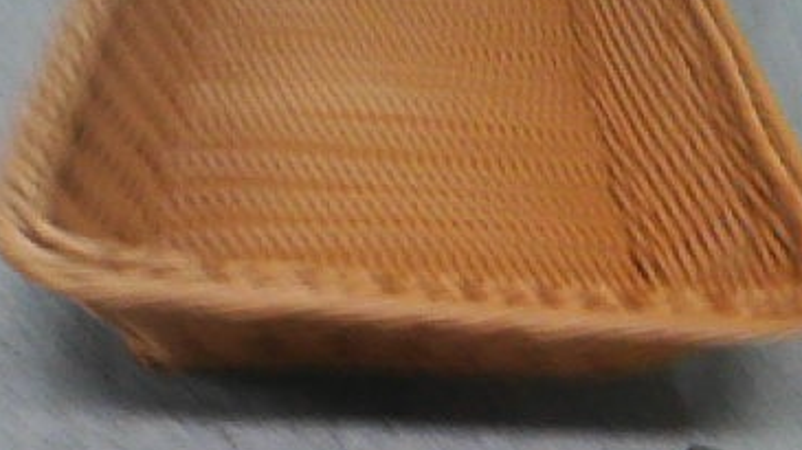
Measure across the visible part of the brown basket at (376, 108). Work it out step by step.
Real size ≈ 24.0 cm
Edge pixels: (27, 111), (776, 111)
Size in pixels = 776 - 27 = 749 px
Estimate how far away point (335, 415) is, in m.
0.333
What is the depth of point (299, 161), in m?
0.405
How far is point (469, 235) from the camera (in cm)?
38.8
